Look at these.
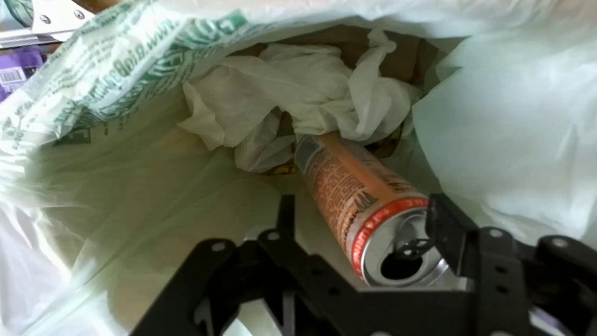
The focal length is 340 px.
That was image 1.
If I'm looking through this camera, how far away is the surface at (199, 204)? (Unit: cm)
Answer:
Approximately 25.3 centimetres.
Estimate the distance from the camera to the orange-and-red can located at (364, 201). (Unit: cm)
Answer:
Approximately 17.9 centimetres.
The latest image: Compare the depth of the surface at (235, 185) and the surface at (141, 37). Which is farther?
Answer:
The surface at (235, 185).
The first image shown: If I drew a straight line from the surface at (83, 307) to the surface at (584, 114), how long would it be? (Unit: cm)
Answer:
Approximately 22.7 centimetres.
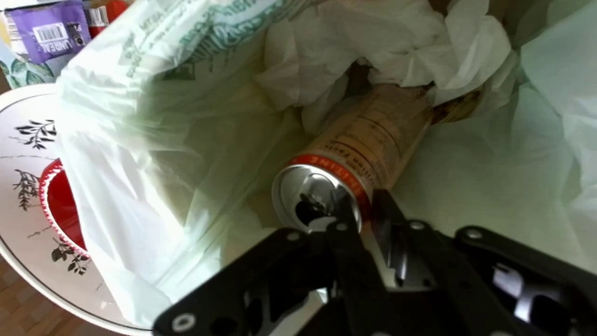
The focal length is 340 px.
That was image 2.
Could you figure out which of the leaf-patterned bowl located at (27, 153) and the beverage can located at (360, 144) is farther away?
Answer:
The leaf-patterned bowl.
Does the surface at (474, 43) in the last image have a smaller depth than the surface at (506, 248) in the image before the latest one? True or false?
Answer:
False.
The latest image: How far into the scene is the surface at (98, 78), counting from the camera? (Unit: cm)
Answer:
Approximately 13.3 centimetres.
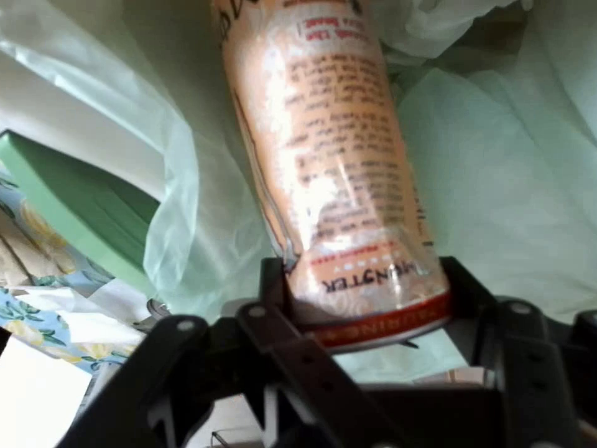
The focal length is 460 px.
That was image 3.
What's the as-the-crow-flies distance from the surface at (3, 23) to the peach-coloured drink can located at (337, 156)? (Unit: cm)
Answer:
Approximately 9.5 centimetres.
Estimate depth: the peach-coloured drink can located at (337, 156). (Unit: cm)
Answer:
Approximately 13.9 centimetres.
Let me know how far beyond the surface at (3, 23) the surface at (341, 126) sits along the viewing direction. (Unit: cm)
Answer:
Approximately 2.8 centimetres.
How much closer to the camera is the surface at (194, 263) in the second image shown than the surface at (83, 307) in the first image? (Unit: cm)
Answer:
2.7 centimetres.
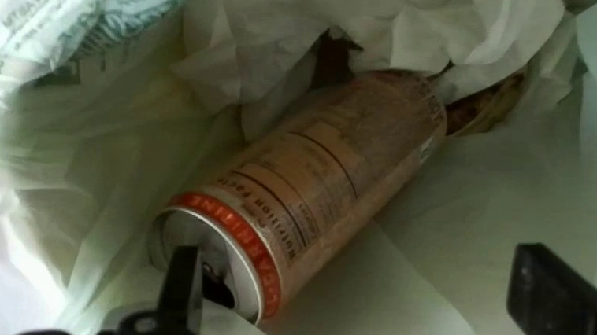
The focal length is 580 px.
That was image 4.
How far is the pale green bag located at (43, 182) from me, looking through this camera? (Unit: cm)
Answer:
Approximately 16.6 centimetres.
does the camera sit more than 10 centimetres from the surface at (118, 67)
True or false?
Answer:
True.
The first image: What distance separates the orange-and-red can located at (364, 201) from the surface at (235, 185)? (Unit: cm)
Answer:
Approximately 14.7 centimetres.
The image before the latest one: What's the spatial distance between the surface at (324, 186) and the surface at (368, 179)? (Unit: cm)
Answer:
Approximately 1.3 centimetres.
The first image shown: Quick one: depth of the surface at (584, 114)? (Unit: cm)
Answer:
Approximately 12.0 centimetres.
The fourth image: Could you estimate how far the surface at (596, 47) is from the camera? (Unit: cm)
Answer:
Approximately 23.9 centimetres.
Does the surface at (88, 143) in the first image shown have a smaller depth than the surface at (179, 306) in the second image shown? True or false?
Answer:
False.
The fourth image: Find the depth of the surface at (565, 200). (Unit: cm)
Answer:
Approximately 25.8 centimetres.
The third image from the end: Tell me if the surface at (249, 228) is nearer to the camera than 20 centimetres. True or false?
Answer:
True.
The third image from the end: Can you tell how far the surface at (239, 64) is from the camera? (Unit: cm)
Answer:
Approximately 19.5 centimetres.
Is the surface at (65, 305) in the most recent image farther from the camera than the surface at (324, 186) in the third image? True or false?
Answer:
True.
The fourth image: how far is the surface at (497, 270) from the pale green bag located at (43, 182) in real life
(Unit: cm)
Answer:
Approximately 17.2 centimetres.
